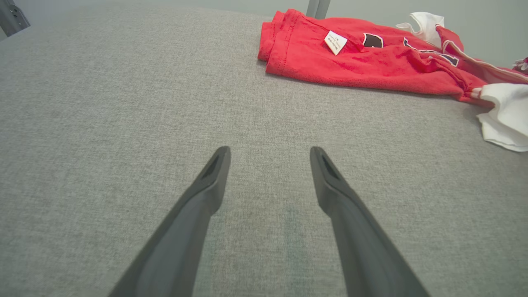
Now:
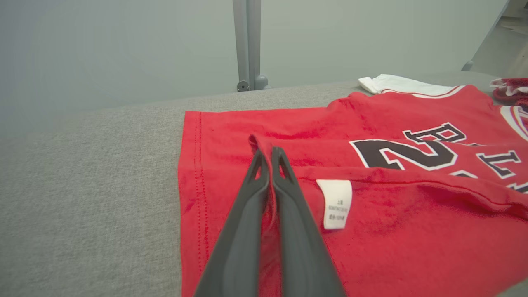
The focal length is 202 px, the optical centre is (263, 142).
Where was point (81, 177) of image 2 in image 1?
[225, 26]
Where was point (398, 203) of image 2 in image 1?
[410, 70]
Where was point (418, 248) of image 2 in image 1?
[415, 88]
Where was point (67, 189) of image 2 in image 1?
[219, 28]
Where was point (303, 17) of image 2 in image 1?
out of view
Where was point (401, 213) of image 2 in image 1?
[410, 74]
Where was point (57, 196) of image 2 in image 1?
[215, 29]
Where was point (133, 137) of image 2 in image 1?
[250, 19]
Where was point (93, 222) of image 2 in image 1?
[238, 41]
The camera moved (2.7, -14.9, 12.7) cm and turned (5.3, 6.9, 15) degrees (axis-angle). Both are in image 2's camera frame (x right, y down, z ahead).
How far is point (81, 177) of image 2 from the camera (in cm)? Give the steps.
In image 1: (225, 26)
Lens distortion: too large to triangulate
Estimated depth ≈ 16.8 cm
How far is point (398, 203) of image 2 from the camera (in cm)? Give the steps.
In image 1: (410, 70)
Lens distortion: small
Without the rotation = (410, 70) rotated by (-5.3, -6.9, -15) degrees = (353, 66)
Shift in y = 66 − 203 = -137 px
Pixels from centre = 66 − 142 = -76 px
Depth = (focal length × move down − pixels from centre × move ahead) / shift = (202 × (-14.9) − (-76) × 12.7) / (-137) = (-3009.8 − (-965.2)) / (-137) = -2044.6 / (-137) = 14.9 cm
